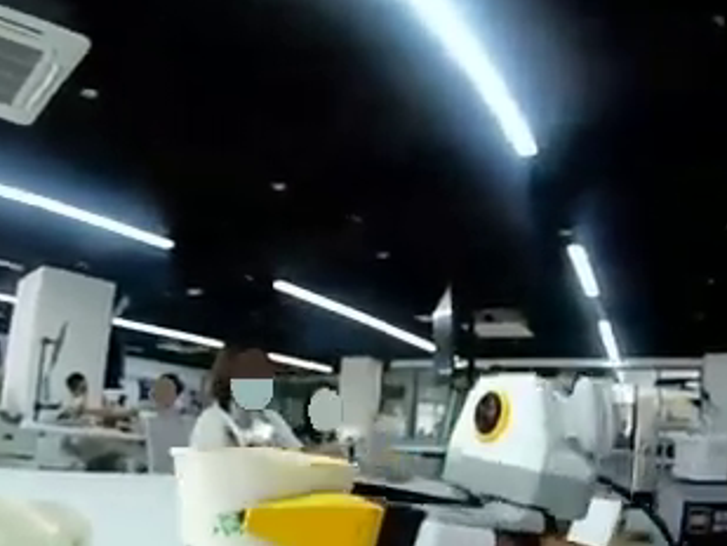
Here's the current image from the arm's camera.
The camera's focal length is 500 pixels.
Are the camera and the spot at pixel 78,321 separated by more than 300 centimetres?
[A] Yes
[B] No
A
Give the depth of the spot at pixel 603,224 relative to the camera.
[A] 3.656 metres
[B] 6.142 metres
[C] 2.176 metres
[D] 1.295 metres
A
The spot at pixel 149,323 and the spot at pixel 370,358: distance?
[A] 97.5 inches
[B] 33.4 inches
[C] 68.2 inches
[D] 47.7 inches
A
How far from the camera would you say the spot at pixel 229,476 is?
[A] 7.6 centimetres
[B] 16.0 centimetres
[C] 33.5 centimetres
B
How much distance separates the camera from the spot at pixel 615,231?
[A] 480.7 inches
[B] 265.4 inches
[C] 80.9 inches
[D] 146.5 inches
D
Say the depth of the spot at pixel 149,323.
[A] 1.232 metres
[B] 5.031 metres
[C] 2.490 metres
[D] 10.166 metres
B
